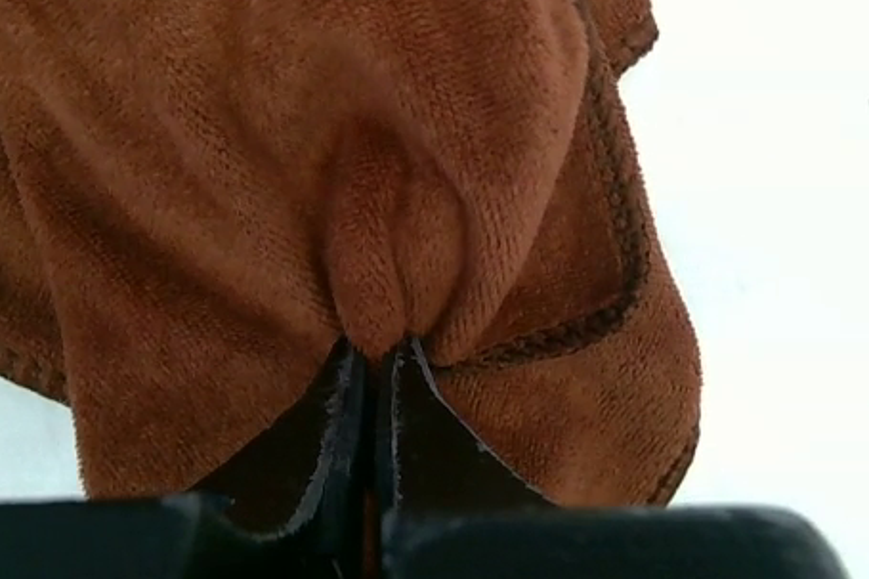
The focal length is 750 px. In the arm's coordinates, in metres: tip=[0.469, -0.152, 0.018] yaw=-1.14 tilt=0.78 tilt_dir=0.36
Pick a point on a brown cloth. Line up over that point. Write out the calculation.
Brown cloth: pixel (211, 67)
Where the gripper would land: (383, 345)
Offset right in the picture: about -0.029 m
Offset up in the picture: about 0.051 m
Picture right, in the arm's axes = (cos(yaw), sin(yaw)) = (cos(-1.14), sin(-1.14)) = (0.418, -0.909)
Picture up, in the arm's axes = (-sin(yaw), cos(yaw)) = (0.909, 0.418)
Move = offset right * picture right + offset up * picture up = -0.029 * (0.418, -0.909) + 0.051 * (0.909, 0.418) = (0.034, 0.048) m
Target = tip + move = (0.469, -0.152) + (0.034, 0.048) = (0.503, -0.104) m
Length of the move = sqrt(0.034^2 + 0.048^2) = 0.059 m
Lined up to begin with (within 0.02 m)? 0.059 >= 0.02, so no
